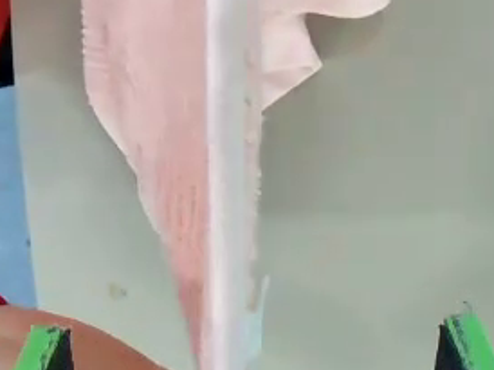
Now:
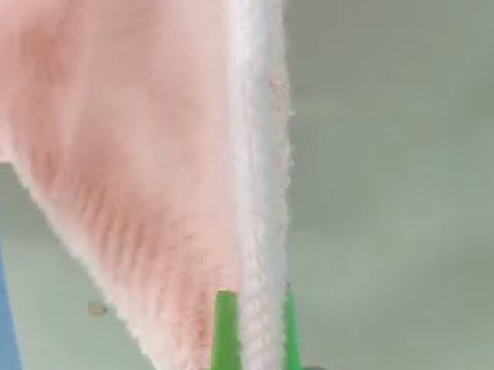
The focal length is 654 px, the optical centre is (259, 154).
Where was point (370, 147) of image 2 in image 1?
[371, 143]
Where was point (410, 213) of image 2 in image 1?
[407, 206]
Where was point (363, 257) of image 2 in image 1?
[363, 246]
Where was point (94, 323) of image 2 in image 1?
[113, 305]
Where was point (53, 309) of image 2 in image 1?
[75, 291]
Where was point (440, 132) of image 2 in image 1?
[436, 131]
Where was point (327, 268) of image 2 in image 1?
[330, 256]
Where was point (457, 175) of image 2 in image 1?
[450, 172]
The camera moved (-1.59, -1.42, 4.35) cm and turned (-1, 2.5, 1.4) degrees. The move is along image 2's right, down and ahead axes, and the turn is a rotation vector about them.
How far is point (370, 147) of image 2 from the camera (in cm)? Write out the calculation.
In image 1: (371, 143)
Lens distortion: small
With the camera's turn undone = (371, 143) rotated by (1, -2.5, -1.4) degrees = (341, 129)
Parallax in x = 341 - 370 = -29 px
Pixels from centre = 341 - 259 = 82 px
Depth = (focal length * move right - pixels from centre * move ahead) / parallax = (654 * (-1.59) - 82 * 4.35) / (-29) = (-1039.86 - 356.7) / (-29) = -1396.56 / (-29) = 48.2 cm
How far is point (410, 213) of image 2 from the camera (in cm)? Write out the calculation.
In image 1: (407, 206)
Lens distortion: small
With the camera's turn undone = (407, 206) rotated by (1, -2.5, -1.4) degrees = (378, 191)
Parallax in x = 378 - 410 = -32 px
Pixels from centre = 378 - 259 = 119 px
Depth = (focal length * move right - pixels from centre * move ahead) / parallax = (654 * (-1.59) - 119 * 4.35) / (-32) = (-1039.86 - 517.65) / (-32) = -1557.51 / (-32) = 48.7 cm
